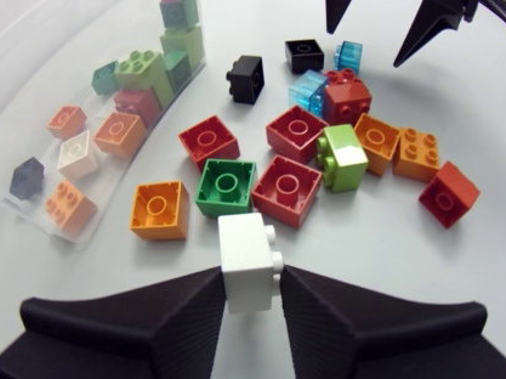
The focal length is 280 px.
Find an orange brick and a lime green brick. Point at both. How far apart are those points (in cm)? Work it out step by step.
Orange brick: pixel (160, 202), depth ≈ 16.6 cm
Lime green brick: pixel (341, 157), depth ≈ 15.3 cm
Offset in the image plane ≈ 11.3 cm
Depth offset = 16.6 − 15.3 = 1.3 cm
Distance = √(offset in the image plane² + depth offset²) = √(11.3² + 1.3²) = 11.4 cm
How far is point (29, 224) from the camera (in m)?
0.193
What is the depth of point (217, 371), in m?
0.130
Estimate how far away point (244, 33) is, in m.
0.298
